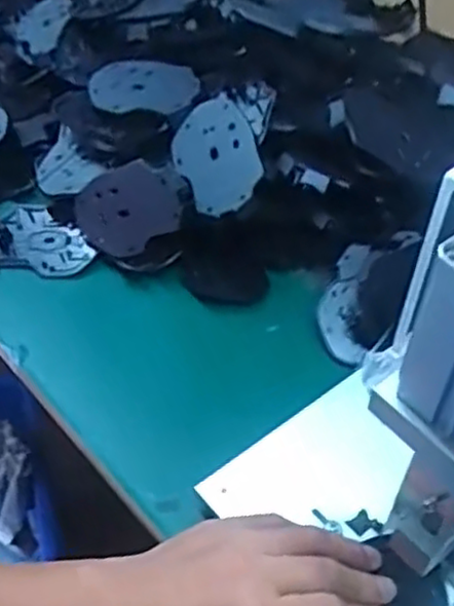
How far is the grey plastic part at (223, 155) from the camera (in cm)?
64.3
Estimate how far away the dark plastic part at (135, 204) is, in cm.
65.7
